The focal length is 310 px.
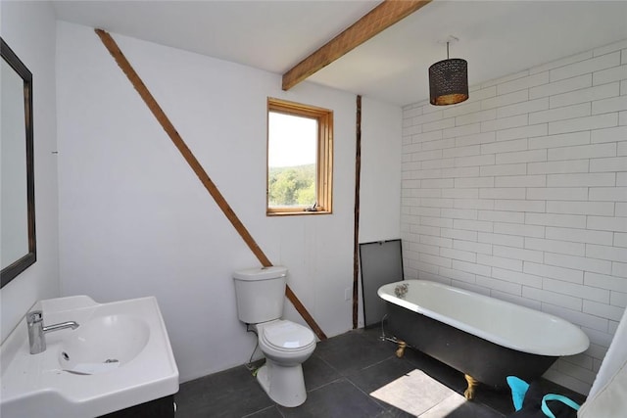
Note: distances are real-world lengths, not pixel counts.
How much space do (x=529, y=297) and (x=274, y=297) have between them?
2.07m

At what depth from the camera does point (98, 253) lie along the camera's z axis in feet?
6.50

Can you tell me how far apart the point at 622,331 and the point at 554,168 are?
1.60 meters

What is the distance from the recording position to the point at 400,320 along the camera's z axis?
2613 mm

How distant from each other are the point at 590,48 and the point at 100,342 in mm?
3474

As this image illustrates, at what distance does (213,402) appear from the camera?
2.09 metres

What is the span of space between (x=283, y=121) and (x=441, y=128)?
1.61 metres

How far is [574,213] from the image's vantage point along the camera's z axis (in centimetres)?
228

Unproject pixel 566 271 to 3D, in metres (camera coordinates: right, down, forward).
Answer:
(1.90, 0.47, 2.32)

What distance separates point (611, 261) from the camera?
2.11m

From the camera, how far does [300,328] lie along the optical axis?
2303mm

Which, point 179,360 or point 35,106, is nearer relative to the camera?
point 35,106

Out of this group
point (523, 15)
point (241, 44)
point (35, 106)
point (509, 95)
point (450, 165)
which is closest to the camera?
point (35, 106)

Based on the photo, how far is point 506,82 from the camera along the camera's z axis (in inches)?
104

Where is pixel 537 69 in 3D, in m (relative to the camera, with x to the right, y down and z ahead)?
(1.77, -1.10, 2.45)

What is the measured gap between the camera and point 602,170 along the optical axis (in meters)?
2.15

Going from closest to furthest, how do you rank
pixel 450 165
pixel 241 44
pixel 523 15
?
pixel 523 15 → pixel 241 44 → pixel 450 165

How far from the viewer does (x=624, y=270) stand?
2.06 metres

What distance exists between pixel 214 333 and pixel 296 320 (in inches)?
30.0

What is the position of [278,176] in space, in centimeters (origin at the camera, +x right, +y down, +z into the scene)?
(-32, -29, 281)

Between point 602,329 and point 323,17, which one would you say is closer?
point 323,17

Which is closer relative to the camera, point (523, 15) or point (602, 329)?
point (523, 15)

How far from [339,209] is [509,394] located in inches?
77.5
